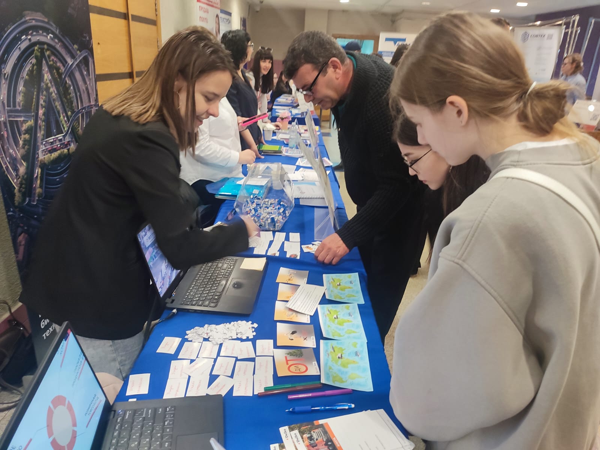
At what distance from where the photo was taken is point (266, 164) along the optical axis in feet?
7.57

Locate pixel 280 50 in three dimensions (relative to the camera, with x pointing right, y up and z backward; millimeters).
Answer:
(-558, 5059, -11008)

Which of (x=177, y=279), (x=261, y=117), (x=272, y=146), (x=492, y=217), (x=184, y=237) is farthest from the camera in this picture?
(x=272, y=146)

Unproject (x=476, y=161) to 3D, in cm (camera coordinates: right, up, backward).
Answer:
(39, 14, -84)

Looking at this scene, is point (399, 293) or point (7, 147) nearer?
point (7, 147)

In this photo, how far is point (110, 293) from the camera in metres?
1.01

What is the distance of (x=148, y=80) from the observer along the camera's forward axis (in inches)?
38.6

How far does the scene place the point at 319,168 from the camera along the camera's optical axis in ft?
4.98

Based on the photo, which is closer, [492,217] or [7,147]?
[492,217]

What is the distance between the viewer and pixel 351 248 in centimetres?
141

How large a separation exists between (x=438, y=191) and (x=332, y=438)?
1.00 meters

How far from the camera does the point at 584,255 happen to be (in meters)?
0.51

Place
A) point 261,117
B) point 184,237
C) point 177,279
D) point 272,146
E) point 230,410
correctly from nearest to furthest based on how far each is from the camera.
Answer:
point 230,410 < point 184,237 < point 177,279 < point 261,117 < point 272,146

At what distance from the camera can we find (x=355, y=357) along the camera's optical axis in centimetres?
97

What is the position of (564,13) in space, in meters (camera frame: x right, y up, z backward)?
(6.49, 5.17, -9.32)

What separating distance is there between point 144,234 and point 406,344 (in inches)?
29.1

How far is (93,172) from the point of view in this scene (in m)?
0.90

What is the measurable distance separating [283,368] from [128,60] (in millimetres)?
2637

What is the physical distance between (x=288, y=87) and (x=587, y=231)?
626 centimetres

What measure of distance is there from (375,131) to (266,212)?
1.95ft

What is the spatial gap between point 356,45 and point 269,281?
474 cm

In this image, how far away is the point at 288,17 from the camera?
421 inches
